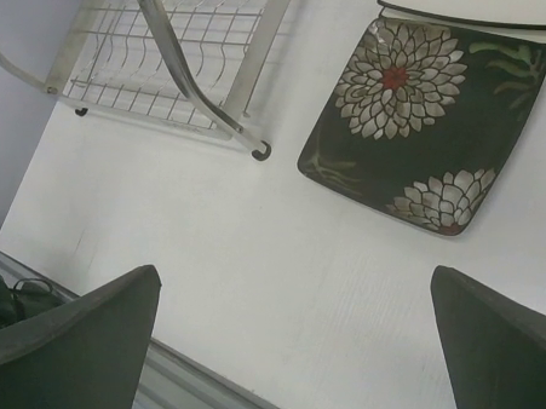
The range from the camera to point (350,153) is 19.2 inches.
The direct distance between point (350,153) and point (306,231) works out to 3.7 inches.
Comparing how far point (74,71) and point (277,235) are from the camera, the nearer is point (277,235).
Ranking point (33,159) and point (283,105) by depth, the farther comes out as point (33,159).
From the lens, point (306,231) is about 19.6 inches away.
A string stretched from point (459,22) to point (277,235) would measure 11.1 inches.
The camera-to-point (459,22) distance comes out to 18.1 inches.
